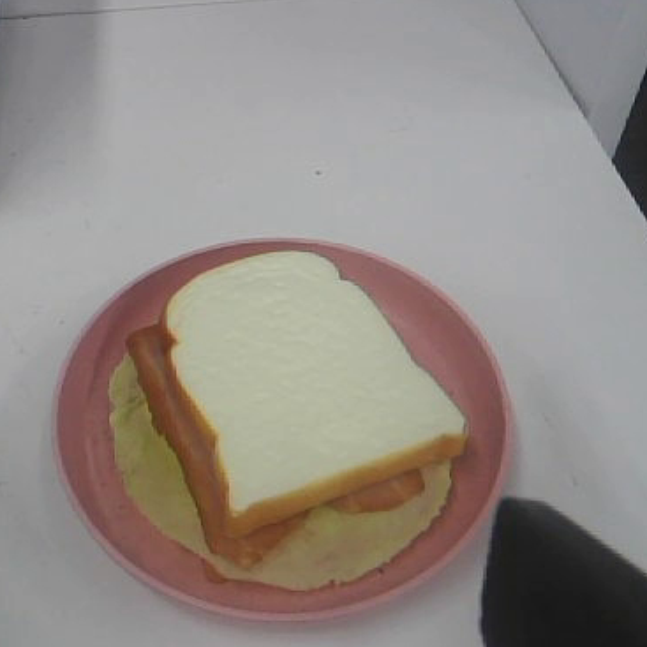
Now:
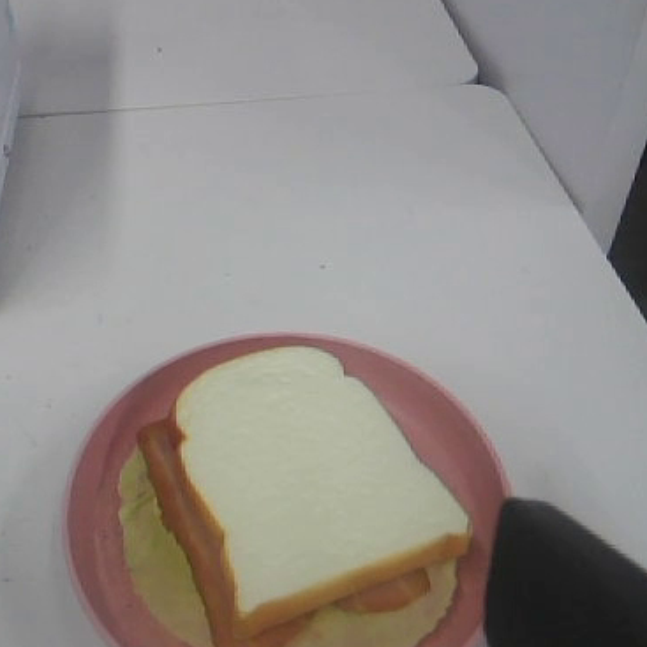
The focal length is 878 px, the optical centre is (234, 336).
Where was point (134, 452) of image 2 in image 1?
[125, 357]
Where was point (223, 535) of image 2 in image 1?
[215, 437]
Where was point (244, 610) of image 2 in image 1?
[236, 510]
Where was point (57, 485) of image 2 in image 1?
[46, 392]
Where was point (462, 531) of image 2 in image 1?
[458, 433]
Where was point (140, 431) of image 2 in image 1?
[130, 336]
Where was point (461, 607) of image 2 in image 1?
[455, 506]
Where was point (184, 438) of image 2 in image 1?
[175, 342]
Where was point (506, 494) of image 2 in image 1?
[503, 396]
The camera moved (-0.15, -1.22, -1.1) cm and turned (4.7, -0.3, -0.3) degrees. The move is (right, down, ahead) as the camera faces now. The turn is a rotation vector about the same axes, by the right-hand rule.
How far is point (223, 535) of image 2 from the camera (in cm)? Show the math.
Same point in image 1: (215, 437)
Lens distortion: small
With the camera's turn undone = (215, 437) rotated by (-4.7, 0.3, 0.3) degrees = (219, 511)
Parallax in y = 511 - 535 = -24 px
Pixels from centre = 511 - 336 = 175 px
Depth = (focal length * move down - pixels from centre * move ahead) / parallax = (878 * (-1.22) - 175 * (-1.1)) / (-24) = (-1071.16 - (-192.5)) / (-24) = -878.66 / (-24) = 36.6 cm
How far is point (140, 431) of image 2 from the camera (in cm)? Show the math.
Same point in image 1: (130, 336)
Lens distortion: small
With the camera's turn undone = (130, 336) rotated by (-4.7, 0.3, 0.3) degrees = (134, 408)
Parallax in y = 408 - 431 = -23 px
Pixels from centre = 408 - 336 = 72 px
Depth = (focal length * move down - pixels from centre * move ahead) / parallax = (878 * (-1.22) - 72 * (-1.1)) / (-23) = (-1071.16 - (-79.2)) / (-23) = -991.96 / (-23) = 43.1 cm
